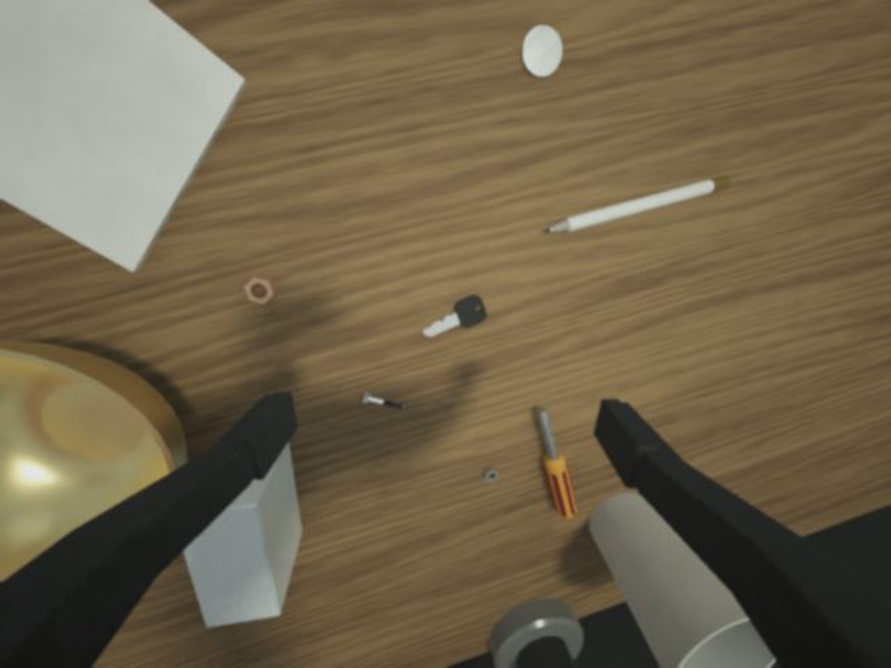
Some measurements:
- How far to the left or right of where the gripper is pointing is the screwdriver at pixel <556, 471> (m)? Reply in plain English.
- Close to 0.082 m right.
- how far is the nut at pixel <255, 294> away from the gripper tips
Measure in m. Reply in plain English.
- approx 0.135 m
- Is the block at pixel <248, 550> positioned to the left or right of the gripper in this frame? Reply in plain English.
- My answer: left.
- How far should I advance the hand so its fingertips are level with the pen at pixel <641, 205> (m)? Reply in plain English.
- Roughly 0.121 m.
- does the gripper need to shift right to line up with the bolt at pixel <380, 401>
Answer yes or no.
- No
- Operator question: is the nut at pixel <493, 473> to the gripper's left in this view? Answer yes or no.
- No
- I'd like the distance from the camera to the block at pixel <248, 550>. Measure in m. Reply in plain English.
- I'd say 0.172 m.
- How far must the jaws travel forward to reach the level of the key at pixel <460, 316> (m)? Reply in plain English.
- That'd be 0.100 m.
